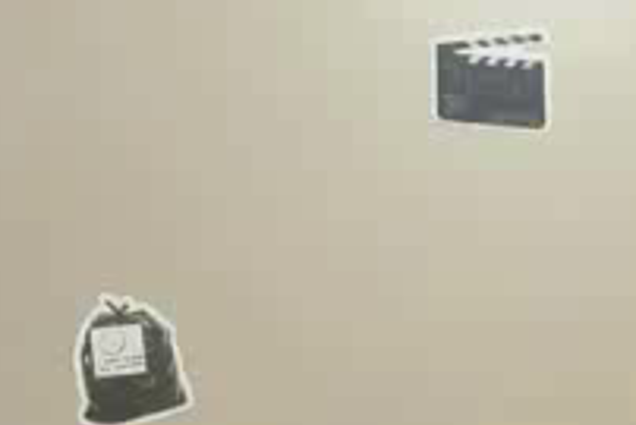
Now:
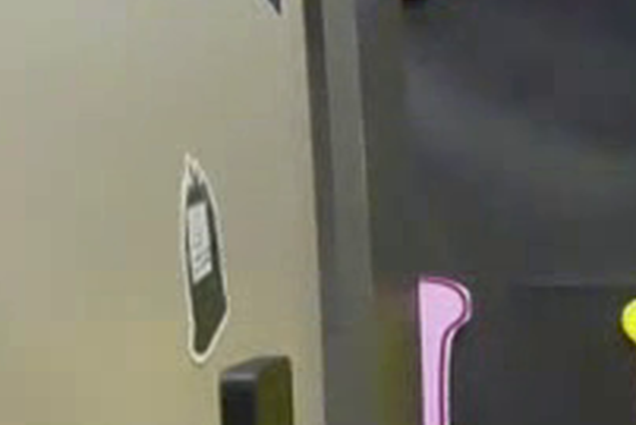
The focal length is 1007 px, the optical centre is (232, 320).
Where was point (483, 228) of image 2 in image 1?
hidden
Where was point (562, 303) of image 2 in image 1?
out of view
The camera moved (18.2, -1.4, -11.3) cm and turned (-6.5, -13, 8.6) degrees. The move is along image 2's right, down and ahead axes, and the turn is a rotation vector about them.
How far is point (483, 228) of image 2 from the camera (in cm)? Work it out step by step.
In image 1: hidden, so can't triangulate
Estimated depth ≈ 92.2 cm
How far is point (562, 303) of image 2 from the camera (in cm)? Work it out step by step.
In image 1: out of view, so can't triangulate
Estimated depth ≈ 91.2 cm
